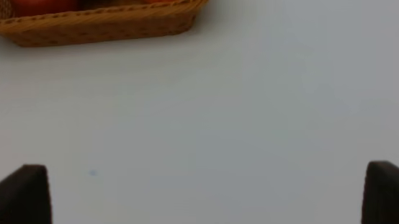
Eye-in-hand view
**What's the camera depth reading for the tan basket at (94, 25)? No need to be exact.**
50 centimetres

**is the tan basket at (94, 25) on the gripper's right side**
No

